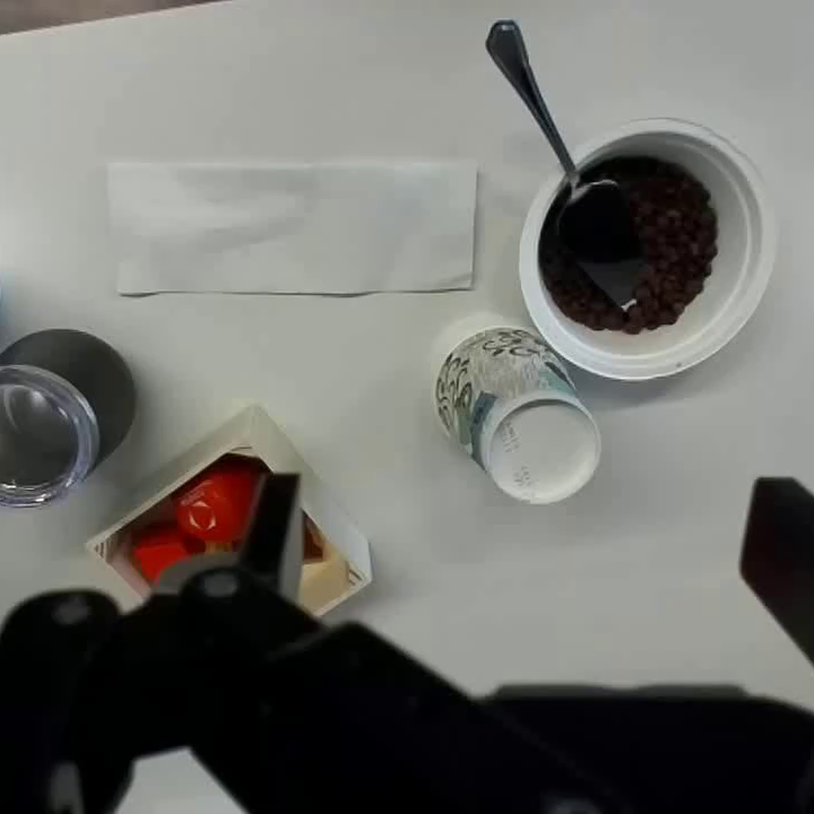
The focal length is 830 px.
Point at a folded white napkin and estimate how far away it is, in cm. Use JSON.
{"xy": [295, 232], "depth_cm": 53.7}
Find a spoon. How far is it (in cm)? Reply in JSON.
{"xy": [528, 96], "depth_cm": 49.6}
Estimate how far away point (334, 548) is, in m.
0.542
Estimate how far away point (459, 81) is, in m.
0.515
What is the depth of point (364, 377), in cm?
56.8
